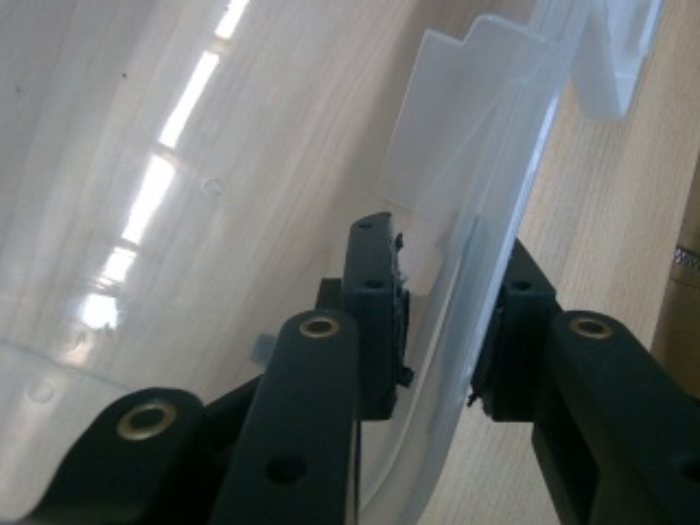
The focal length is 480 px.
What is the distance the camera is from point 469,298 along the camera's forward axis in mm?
70

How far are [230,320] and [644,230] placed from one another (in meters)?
0.159

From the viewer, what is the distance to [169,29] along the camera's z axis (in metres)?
0.180

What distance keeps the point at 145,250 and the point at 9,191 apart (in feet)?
0.161

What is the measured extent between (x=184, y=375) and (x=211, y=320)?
0.019 meters

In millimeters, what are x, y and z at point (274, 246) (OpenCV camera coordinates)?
(-26, -6, 168)

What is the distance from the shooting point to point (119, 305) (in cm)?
16.3

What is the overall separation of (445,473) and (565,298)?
3.01 inches

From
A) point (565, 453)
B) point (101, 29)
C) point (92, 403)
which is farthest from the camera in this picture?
point (101, 29)

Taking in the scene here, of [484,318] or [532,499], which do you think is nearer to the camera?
[484,318]

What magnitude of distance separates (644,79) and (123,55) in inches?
8.09

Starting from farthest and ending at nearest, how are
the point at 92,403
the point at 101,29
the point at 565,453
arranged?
1. the point at 101,29
2. the point at 92,403
3. the point at 565,453

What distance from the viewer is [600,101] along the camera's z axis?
0.377 feet

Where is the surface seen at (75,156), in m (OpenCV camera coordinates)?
(-0.094, -0.037, 0.170)

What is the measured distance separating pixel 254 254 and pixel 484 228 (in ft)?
0.360

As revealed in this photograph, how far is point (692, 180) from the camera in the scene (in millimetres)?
199

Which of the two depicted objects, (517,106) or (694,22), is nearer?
(517,106)

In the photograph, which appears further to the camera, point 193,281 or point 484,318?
point 193,281

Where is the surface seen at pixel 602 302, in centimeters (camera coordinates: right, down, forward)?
(9.5, 1.5, 17.1)

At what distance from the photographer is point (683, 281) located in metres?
0.192

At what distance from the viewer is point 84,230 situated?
0.545 feet

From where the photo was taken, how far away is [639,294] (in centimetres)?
17.2

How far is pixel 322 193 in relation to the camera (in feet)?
0.565
